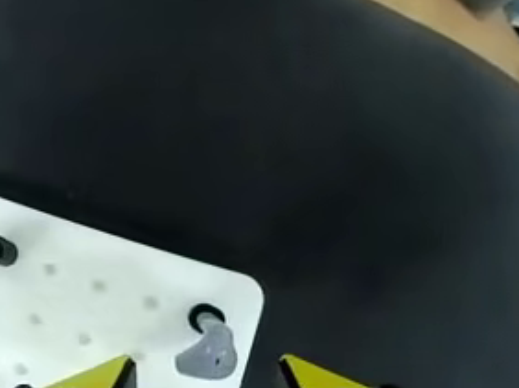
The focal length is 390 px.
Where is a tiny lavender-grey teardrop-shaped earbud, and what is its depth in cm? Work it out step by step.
Pixel: (205, 353)
Edges: (195, 342), (236, 364)
Apparent size = sqrt((236 - 195)**2 + (364 - 342)**2) = 47 px
True size ~ 1.4 cm
Distance = focal length * true size / apparent size = 390 * 1.4 / 47 = 11.6 cm
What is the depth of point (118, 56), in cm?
16.6
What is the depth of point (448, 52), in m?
0.201
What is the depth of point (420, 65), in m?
0.193
